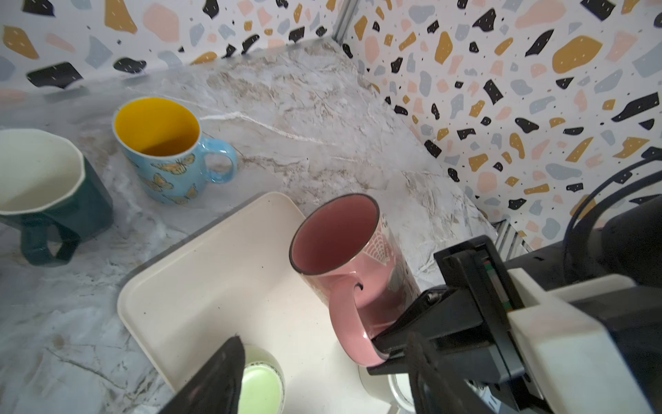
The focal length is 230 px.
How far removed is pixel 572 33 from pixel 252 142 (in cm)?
65.7

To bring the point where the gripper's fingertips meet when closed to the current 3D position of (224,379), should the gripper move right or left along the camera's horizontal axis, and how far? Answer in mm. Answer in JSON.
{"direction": "left", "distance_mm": 33}

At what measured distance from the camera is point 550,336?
0.08 m

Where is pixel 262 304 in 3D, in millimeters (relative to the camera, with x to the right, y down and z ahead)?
(-95, 121, 345)

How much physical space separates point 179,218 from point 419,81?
2.238 feet

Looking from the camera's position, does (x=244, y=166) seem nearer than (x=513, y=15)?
Yes

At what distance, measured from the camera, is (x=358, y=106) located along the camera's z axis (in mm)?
613

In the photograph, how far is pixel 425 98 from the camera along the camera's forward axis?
673 mm

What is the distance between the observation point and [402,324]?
0.18 metres

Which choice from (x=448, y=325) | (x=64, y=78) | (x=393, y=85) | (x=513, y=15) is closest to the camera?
(x=448, y=325)

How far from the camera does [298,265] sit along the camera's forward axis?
0.616 feet

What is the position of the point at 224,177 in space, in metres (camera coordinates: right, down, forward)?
(-0.159, -0.058, 0.362)

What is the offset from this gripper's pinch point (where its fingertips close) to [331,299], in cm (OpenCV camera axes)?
(0.4, 0.0, 6.0)

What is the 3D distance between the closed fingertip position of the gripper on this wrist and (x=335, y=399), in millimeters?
312

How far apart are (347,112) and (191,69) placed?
346 mm

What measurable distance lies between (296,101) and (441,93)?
1.339 feet

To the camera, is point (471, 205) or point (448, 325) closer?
point (448, 325)

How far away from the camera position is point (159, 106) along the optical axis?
285mm

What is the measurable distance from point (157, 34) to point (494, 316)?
59.3 centimetres

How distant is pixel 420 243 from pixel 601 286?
44.4cm

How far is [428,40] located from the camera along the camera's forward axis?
60.3 centimetres

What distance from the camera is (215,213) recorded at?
0.37 m

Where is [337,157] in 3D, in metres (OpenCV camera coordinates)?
(0.024, -0.125, 0.517)

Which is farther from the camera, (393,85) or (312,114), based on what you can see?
(393,85)

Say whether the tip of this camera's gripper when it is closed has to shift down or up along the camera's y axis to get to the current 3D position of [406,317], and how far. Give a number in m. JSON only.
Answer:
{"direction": "down", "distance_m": 0.023}

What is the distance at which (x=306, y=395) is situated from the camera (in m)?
0.33

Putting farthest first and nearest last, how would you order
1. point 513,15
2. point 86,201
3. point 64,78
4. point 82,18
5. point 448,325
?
point 513,15, point 64,78, point 82,18, point 86,201, point 448,325
